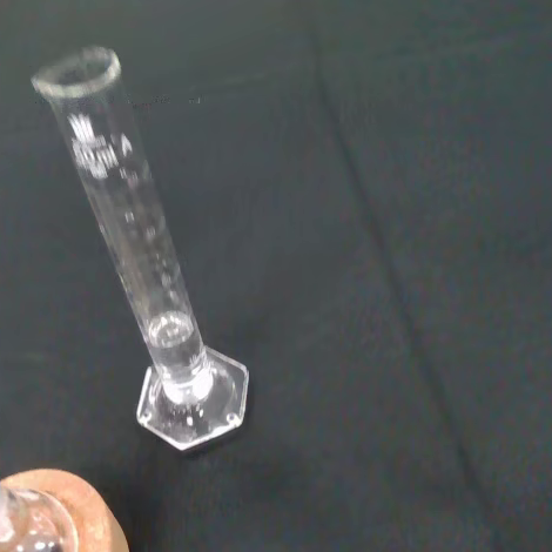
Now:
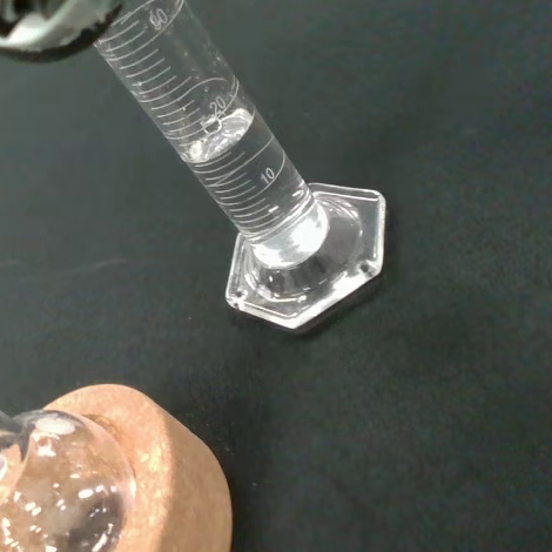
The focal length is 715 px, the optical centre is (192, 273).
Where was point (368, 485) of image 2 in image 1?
out of view
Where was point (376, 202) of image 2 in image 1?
[244, 373]
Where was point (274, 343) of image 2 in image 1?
[166, 456]
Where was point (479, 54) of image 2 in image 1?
[316, 286]
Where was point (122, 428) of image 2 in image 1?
[73, 505]
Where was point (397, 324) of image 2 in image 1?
[247, 462]
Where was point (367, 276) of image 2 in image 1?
[232, 425]
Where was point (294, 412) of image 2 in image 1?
[177, 507]
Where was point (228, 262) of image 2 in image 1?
[136, 385]
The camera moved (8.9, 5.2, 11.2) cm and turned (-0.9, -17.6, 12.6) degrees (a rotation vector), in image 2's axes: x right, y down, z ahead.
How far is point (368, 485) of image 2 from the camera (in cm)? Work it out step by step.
Match in image 1: out of view, so can't triangulate
Depth by eye ≈ 18.6 cm
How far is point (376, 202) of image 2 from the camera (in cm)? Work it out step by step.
Match in image 1: (244, 373)
Lens distortion: small
With the camera's turn undone = (244, 373) rotated by (0.9, 17.6, -12.6) degrees = (497, 329)
Disparity in y = 329 - 202 = 127 px
Pixels from centre = 329 - 273 = 56 px
Depth = (focal length × move down - pixels from centre × move ahead) / disparity = (715 × 5.2 - 56 × 11.2) / 127 = (3718 - 627.2) / 127 = 3090.8 / 127 = 24.3 cm
